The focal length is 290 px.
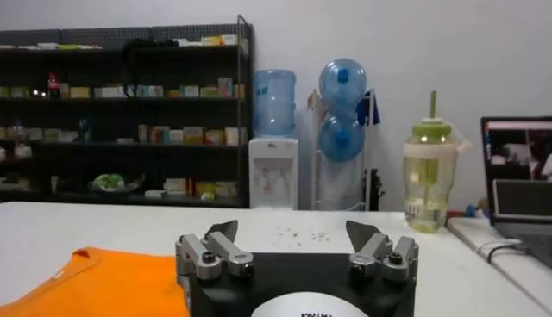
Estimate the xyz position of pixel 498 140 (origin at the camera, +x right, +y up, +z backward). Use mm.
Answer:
(498, 47, -642)

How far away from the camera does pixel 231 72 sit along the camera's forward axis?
1.995m

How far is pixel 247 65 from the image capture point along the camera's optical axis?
1949 mm

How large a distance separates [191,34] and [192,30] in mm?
31

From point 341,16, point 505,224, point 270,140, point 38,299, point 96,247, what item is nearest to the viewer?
point 38,299

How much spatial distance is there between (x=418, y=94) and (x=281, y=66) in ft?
3.058

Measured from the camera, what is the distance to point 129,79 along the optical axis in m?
1.811

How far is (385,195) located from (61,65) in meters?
2.567

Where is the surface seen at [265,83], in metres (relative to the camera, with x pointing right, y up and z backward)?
(-0.083, 0.459, -1.691)

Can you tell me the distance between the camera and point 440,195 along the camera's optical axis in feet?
1.923

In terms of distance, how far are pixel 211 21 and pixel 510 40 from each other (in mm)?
1919

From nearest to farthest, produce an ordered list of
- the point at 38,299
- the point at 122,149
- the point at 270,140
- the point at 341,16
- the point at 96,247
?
1. the point at 38,299
2. the point at 96,247
3. the point at 270,140
4. the point at 341,16
5. the point at 122,149

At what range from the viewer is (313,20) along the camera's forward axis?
6.153 ft

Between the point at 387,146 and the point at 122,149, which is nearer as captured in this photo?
the point at 387,146

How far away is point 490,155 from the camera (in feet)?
2.096

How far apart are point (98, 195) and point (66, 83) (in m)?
0.925

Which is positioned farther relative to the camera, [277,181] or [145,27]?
[145,27]

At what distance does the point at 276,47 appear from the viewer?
6.341 feet

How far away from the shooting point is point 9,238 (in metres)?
0.592

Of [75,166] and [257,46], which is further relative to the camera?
[75,166]

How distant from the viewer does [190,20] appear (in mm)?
1968

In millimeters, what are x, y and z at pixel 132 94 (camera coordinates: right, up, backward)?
(-947, 434, -1831)

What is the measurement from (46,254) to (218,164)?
5.211 feet
